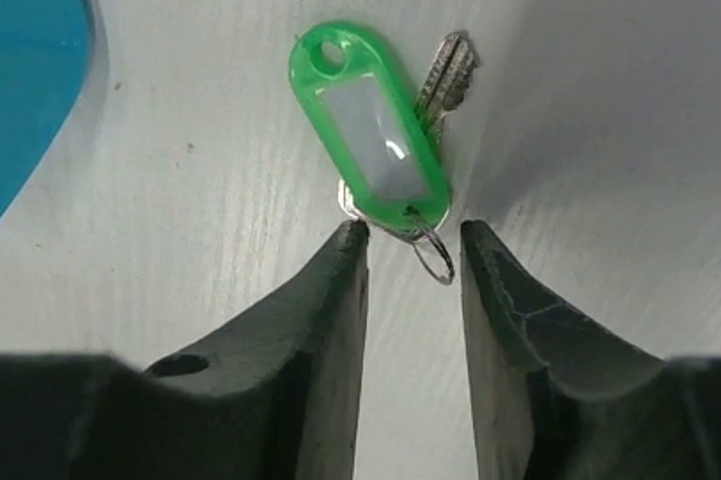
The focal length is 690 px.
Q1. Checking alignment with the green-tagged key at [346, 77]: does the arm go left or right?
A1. left

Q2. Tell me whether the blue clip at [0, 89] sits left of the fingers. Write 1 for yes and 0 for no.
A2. 1

